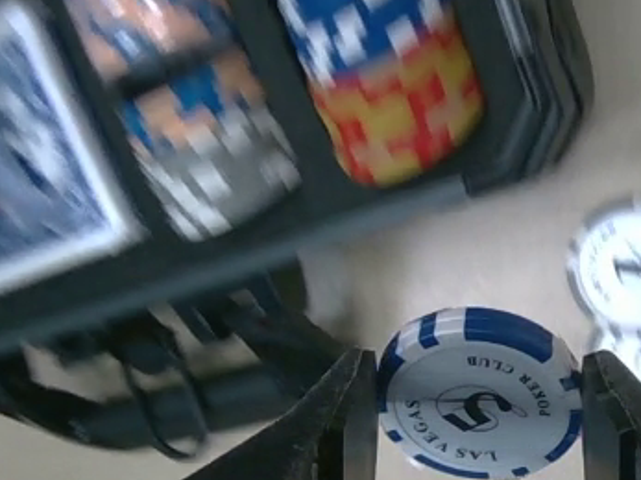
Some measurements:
Measured from the camera, pixel (302, 222) is 20.5 centimeters away.
From where the picture was taken, pixel (43, 34) is about 22.6 centimeters away.
Relative to the camera, pixel (152, 205) sits at a depth of 22.8 centimeters.
The depth of pixel (584, 78) is 19.4 centimeters.
Given pixel (582, 279) and pixel (185, 355), the farther one from the lens is pixel (185, 355).
The estimated depth of pixel (551, 292) from the camera is 23.1 centimeters.
